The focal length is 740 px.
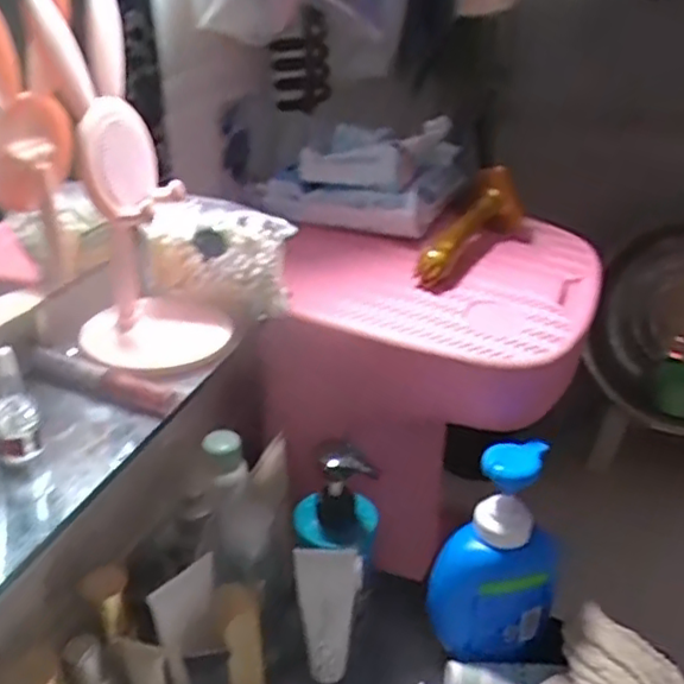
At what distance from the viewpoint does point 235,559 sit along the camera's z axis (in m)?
0.631

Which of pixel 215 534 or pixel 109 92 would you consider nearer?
pixel 109 92

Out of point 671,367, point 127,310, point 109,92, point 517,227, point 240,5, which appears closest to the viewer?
point 109,92

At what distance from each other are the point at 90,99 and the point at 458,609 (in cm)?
49.2

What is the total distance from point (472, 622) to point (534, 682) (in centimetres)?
7.9

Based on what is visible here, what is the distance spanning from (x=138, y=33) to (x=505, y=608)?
53.8 centimetres

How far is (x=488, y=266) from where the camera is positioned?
695mm

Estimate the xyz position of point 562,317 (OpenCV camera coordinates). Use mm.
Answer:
(188, -21, 641)

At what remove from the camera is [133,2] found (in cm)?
49.2

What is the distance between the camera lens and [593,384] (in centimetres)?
202.1

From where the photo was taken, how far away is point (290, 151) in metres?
0.804

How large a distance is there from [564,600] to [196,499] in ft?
4.805

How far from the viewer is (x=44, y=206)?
48.0 cm

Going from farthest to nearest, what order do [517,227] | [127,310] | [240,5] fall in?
[517,227]
[240,5]
[127,310]

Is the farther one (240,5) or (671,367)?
(671,367)

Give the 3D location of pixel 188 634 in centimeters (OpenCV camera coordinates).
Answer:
(-11.8, 22.5, 56.0)

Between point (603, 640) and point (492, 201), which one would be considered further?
point (492, 201)

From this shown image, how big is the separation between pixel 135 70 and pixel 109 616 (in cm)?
39.7

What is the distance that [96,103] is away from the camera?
428 mm

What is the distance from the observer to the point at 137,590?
0.592m

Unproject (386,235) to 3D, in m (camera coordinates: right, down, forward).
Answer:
(0.043, -0.102, 0.717)

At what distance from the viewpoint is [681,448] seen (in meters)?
2.246

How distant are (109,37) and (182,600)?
0.397 meters
